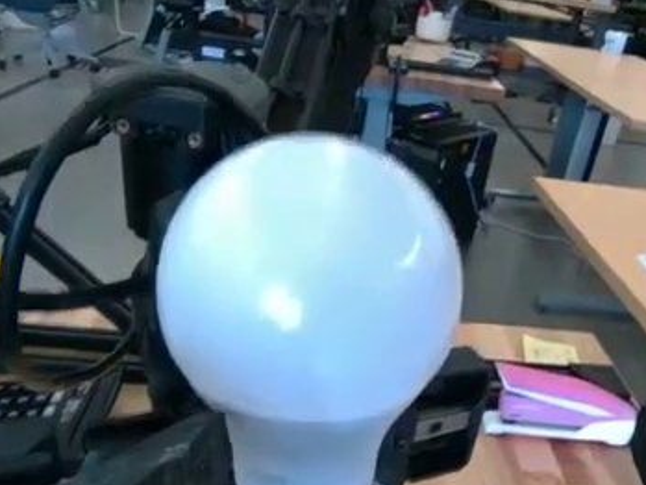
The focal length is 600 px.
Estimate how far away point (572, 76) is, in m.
2.180
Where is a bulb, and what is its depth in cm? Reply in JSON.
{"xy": [310, 278], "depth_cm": 10.2}
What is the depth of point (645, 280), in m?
0.874
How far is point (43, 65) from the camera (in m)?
4.047
